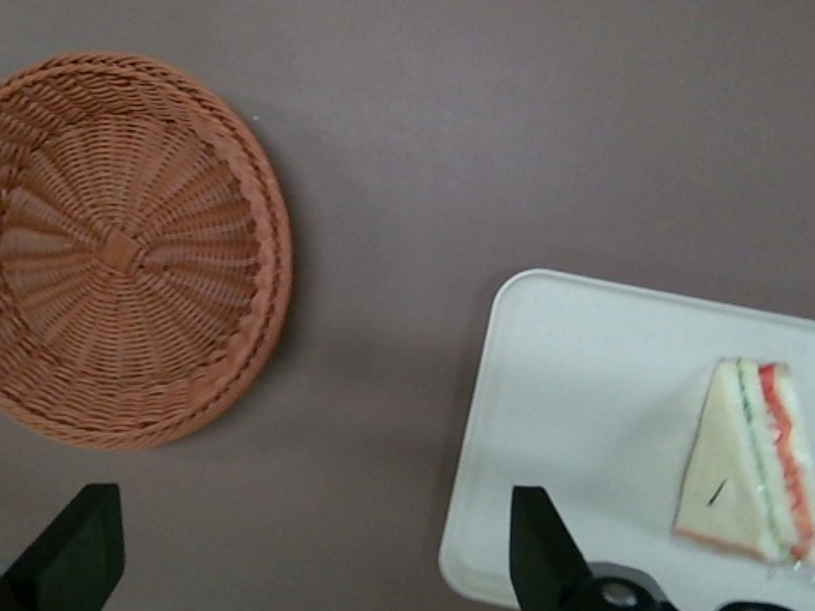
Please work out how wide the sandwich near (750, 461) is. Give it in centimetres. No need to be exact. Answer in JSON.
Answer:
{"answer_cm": 9}
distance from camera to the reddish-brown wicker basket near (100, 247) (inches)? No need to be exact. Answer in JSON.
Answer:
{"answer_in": 21}
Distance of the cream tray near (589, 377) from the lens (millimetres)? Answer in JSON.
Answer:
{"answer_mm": 506}
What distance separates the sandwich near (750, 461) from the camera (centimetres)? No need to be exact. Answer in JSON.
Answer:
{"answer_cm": 50}
